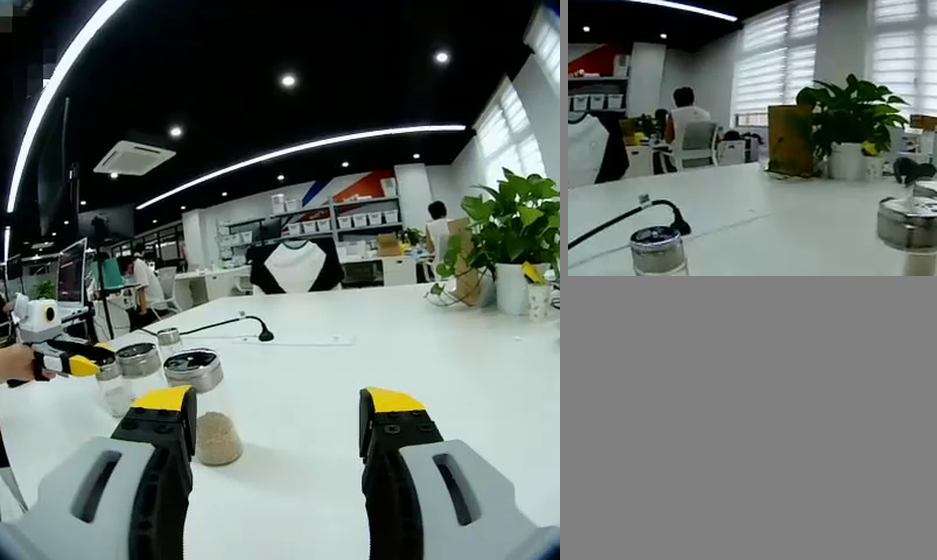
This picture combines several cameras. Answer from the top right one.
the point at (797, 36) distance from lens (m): 3.37
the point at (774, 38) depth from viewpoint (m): 3.72
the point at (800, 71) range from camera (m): 3.31
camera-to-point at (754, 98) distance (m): 3.99
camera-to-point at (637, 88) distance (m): 4.64
